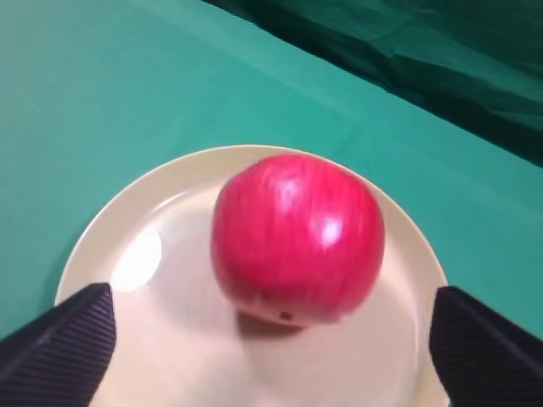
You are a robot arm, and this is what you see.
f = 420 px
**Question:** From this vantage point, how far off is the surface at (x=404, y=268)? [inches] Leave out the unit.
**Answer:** 9.2

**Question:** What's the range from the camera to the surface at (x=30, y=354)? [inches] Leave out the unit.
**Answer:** 3.2

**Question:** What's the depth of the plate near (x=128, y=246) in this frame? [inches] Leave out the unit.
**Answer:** 8.9

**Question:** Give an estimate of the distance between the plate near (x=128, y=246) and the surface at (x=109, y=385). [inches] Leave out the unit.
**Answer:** 2.8

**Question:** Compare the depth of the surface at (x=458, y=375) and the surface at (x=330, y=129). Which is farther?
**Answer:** surface at (x=330, y=129)

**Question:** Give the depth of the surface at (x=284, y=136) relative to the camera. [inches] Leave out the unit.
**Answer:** 11.5

